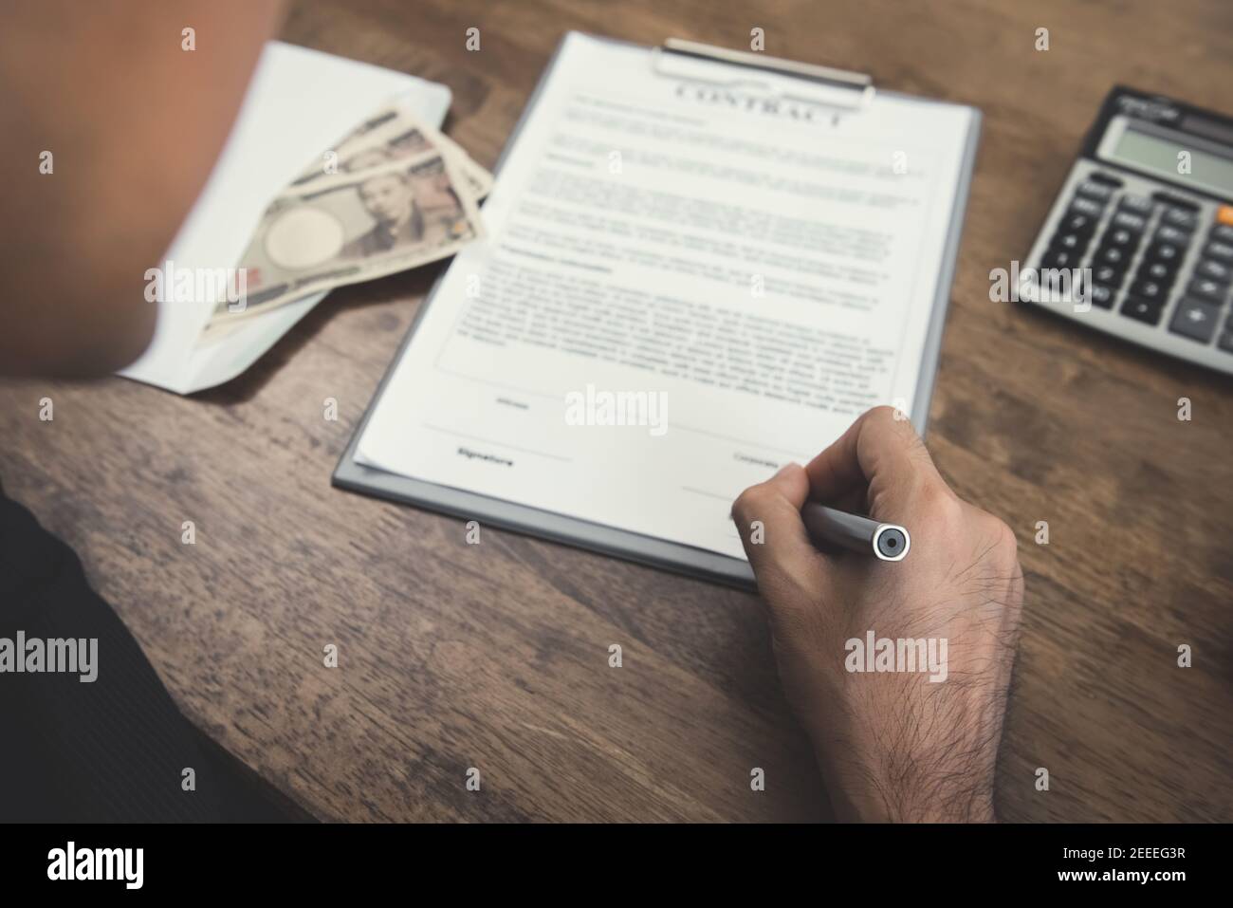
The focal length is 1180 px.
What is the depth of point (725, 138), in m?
0.667
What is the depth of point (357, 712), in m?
0.507
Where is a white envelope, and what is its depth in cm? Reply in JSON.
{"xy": [246, 189], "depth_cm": 64.7}
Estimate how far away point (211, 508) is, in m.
0.552
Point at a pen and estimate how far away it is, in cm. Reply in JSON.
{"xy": [855, 532], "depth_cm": 48.5}
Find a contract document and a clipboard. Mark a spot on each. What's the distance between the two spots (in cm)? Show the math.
Contract document: pixel (676, 300), depth ≈ 60.3 cm
Clipboard: pixel (598, 532), depth ≈ 54.4 cm
Offset in the image plane ≈ 12.0 cm
Depth offset = 60.3 - 54.4 = 5.9 cm
Distance = sqrt(offset in the image plane^2 + depth offset^2) = sqrt(12.0^2 + 5.9^2) = 13.4 cm
